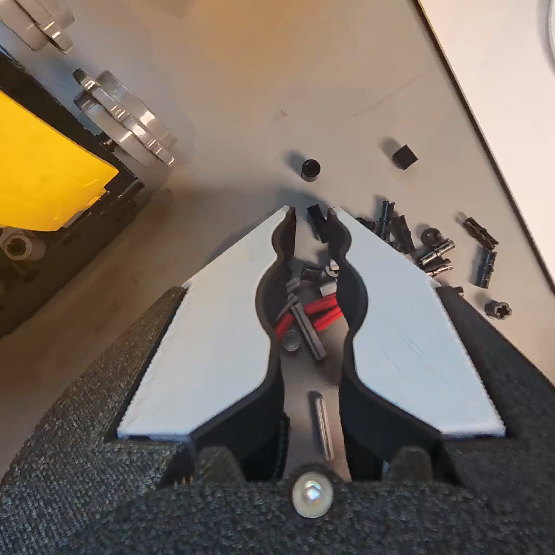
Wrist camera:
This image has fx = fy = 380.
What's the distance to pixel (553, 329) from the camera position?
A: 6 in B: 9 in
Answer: A: 6 in
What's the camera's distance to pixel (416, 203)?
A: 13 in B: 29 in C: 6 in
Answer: C: 6 in
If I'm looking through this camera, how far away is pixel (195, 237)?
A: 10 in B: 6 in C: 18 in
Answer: B: 6 in
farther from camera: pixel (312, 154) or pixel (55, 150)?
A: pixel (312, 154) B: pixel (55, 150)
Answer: A: pixel (312, 154)
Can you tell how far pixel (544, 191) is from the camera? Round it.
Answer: 6 in
